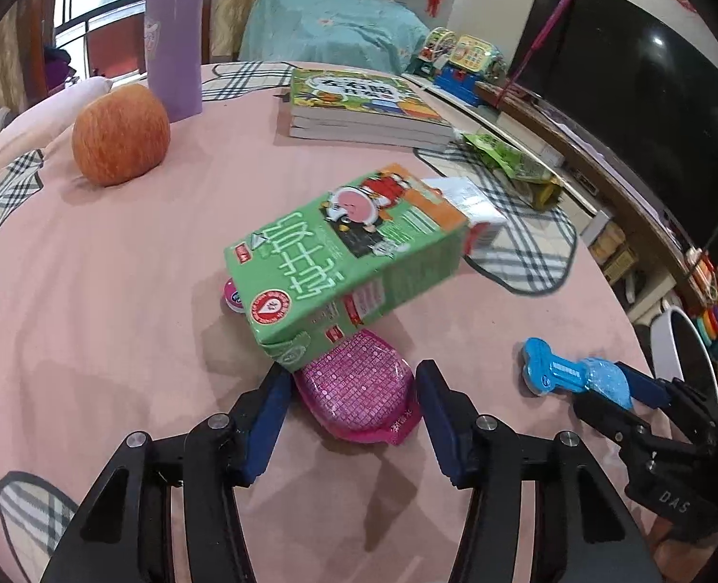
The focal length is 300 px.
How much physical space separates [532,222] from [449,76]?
4.416ft

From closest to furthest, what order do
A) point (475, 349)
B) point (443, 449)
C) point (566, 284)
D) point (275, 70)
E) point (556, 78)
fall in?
point (443, 449), point (475, 349), point (566, 284), point (275, 70), point (556, 78)

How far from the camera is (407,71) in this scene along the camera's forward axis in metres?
1.26

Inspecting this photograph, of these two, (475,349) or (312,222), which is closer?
(312,222)

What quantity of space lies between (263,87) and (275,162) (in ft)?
0.69

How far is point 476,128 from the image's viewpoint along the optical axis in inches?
40.93

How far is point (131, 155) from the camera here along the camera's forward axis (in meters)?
0.16

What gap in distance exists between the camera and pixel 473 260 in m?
0.18

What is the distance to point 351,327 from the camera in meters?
0.11

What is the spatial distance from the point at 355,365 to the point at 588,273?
0.774 ft

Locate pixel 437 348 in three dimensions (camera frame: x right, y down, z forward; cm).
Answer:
(3.9, 2.8, 14.0)

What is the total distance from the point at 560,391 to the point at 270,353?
0.522 ft

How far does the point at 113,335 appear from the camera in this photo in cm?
10.6

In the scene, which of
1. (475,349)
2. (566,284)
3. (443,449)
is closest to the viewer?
(443,449)

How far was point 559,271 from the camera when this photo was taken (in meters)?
0.20

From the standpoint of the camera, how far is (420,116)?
0.25 meters

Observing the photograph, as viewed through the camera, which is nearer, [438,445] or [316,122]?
[438,445]

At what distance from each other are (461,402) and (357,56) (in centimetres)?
156.4

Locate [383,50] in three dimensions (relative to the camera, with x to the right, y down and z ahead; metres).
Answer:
(0.134, -1.221, 1.122)

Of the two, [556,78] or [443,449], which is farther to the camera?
[556,78]

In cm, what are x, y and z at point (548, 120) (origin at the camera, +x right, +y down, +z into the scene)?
(76.2, -68.1, 85.6)

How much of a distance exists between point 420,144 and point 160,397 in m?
0.29

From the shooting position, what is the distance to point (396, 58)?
117.8cm
